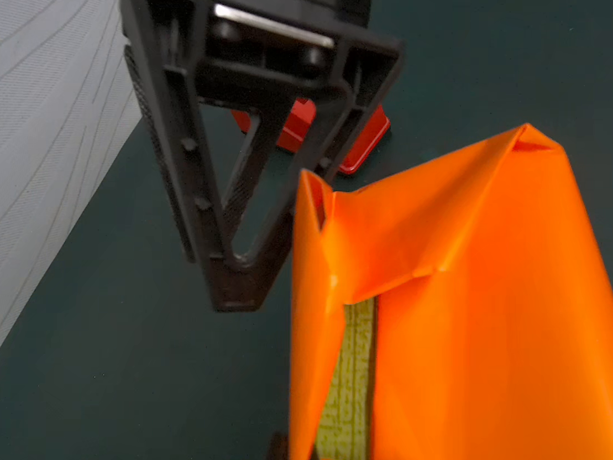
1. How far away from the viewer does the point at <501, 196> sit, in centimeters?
It's 13 cm away.
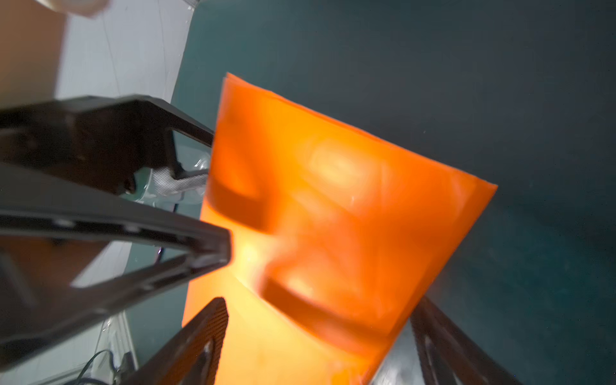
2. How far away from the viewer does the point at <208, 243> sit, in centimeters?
It's 9 cm away.
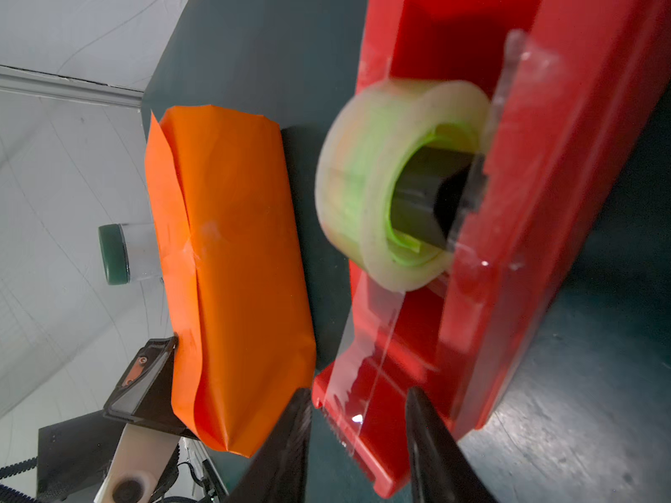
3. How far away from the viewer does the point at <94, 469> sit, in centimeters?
It's 27 cm away.
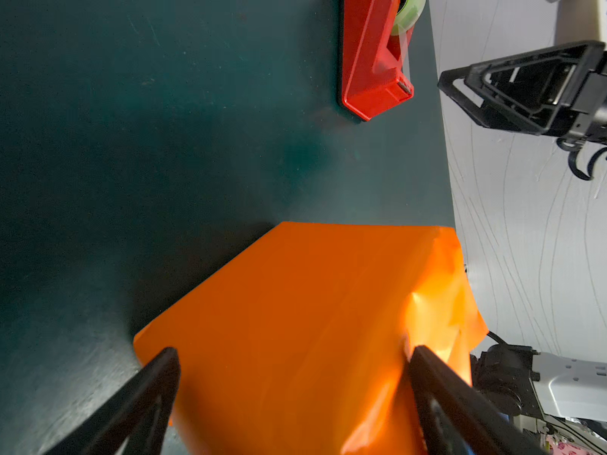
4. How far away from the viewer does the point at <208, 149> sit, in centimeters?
It's 17 cm away.
